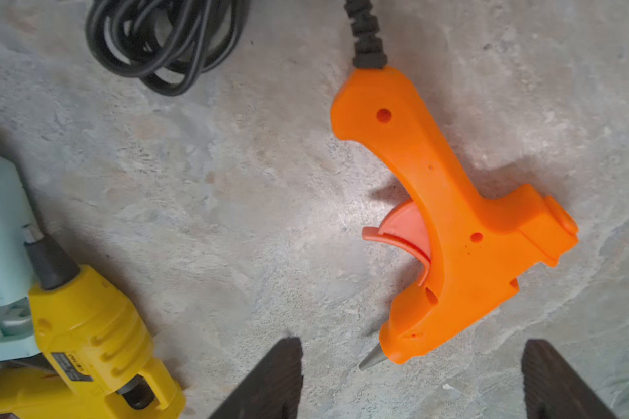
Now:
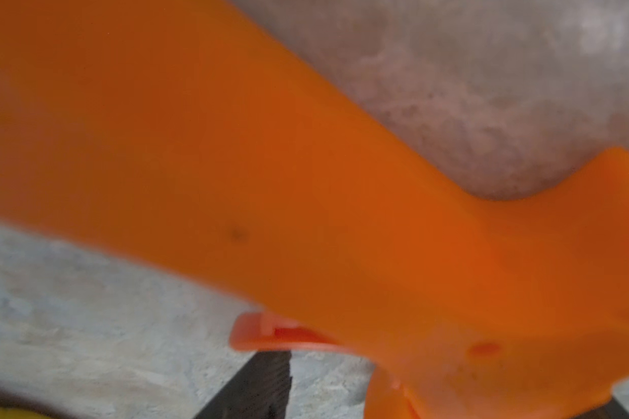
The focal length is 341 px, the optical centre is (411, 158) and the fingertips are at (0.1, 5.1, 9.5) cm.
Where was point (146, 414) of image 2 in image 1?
[204, 318]
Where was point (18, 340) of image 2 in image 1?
[182, 229]
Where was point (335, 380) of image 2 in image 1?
[355, 303]
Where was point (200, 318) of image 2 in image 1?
[307, 234]
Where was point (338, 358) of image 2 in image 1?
[367, 283]
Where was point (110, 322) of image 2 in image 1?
[251, 226]
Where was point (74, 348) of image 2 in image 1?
[211, 242]
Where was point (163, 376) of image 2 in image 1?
[247, 280]
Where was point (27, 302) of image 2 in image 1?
[218, 201]
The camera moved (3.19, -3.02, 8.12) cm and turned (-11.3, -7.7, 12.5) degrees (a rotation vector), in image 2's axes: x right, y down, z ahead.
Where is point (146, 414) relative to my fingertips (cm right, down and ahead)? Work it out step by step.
In image 1: (204, 318)
Lens distortion: small
With the camera's turn undone = (204, 318) rotated by (11.3, 7.7, -12.5) degrees = (301, 266)
Parallax in x = 301 − 146 = 155 px
Pixels from centre = 301 − 411 = -110 px
Depth = (focal length × move right − pixels from centre × move ahead) / parallax = (341 × 3.19 − (-110) × 8.12) / 155 = (1087.79 − (-893.2)) / 155 = 1980.99 / 155 = 12.8 cm
Right of the camera ≈ -10.0 cm
Down from the camera ≈ 8.9 cm
Offset = (right, down, depth) − fingertips = (-10.0, 8.9, 12.8) − (0.1, 5.1, 9.5) = (-10.1, 3.8, 3.3) cm
Between the fingers? no
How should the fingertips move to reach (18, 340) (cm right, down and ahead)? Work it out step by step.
In image 1: (182, 229)
Lens distortion: small
With the camera's turn undone = (182, 229) rotated by (11.3, 7.7, -12.5) degrees = (260, 197)
Parallax in x = 260 − 18 = 242 px
Pixels from centre = 260 − 411 = -151 px
Depth = (focal length × move right − pixels from centre × move ahead) / parallax = (341 × 3.19 − (-151) × 8.12) / 242 = (1087.79 − (-1226.12)) / 242 = 2313.91 / 242 = 9.6 cm
Right of the camera ≈ -11.1 cm
Down from the camera ≈ 4.7 cm
Offset = (right, down, depth) − fingertips = (-11.1, 4.7, 9.6) − (0.1, 5.1, 9.5) = (-11.2, -0.4, 0.1) cm
Between the fingers? no
